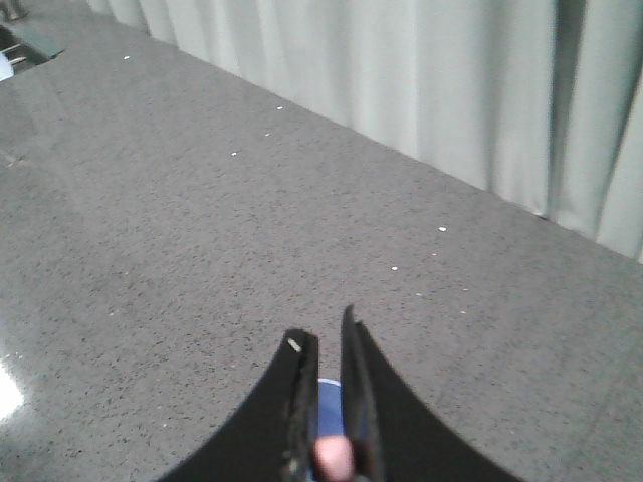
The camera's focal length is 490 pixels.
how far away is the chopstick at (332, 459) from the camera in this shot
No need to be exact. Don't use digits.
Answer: Three inches.
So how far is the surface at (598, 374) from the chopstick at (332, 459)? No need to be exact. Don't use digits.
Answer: Twenty inches.
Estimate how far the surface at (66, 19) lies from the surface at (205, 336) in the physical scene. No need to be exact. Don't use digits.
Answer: Forty inches.
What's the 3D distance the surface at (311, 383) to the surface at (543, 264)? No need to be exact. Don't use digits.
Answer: Twenty-three inches.
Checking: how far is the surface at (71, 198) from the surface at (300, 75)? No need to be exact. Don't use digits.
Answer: Sixteen inches.
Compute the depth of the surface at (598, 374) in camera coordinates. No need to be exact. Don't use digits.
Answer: Twenty inches.
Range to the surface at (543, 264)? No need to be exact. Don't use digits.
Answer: Twenty-four inches.
